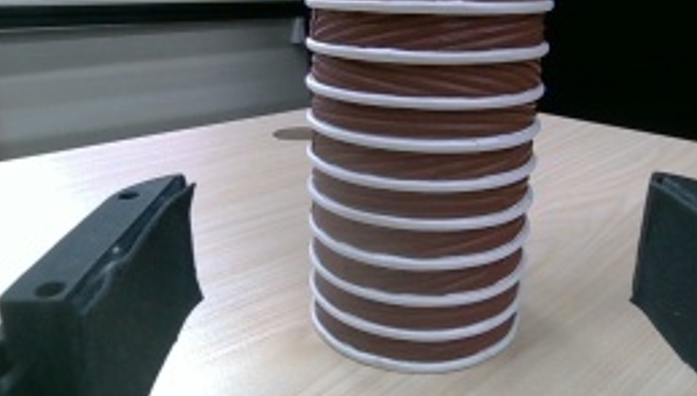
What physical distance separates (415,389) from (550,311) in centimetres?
8.2

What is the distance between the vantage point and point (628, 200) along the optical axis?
1.246 feet

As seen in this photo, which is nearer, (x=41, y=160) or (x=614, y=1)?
(x=41, y=160)

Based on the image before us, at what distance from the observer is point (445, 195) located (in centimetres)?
19.4

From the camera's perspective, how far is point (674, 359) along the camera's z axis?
8.75 inches

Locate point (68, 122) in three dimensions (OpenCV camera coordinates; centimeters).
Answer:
(-66.0, -17.9, 137.8)

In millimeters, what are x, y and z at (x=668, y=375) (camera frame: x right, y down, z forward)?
(117, 65, 214)

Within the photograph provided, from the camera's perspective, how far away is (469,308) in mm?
211

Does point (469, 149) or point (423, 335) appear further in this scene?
point (423, 335)

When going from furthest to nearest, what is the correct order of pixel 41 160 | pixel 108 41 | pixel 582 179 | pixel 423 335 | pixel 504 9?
1. pixel 108 41
2. pixel 41 160
3. pixel 582 179
4. pixel 423 335
5. pixel 504 9

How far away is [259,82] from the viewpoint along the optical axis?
166.2 cm

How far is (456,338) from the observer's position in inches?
8.35

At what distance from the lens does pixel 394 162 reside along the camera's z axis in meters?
0.192

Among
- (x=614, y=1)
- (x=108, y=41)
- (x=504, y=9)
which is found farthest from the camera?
(x=108, y=41)

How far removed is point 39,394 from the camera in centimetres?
6.9

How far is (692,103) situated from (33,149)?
133.2 cm

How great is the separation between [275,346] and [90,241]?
0.537 feet

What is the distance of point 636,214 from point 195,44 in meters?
1.355

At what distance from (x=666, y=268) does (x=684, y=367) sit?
15.4 cm

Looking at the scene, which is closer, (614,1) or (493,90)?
(493,90)

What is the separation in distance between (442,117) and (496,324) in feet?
0.277

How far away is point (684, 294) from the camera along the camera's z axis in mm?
89

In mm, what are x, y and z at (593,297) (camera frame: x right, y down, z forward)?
(111, 45, 265)
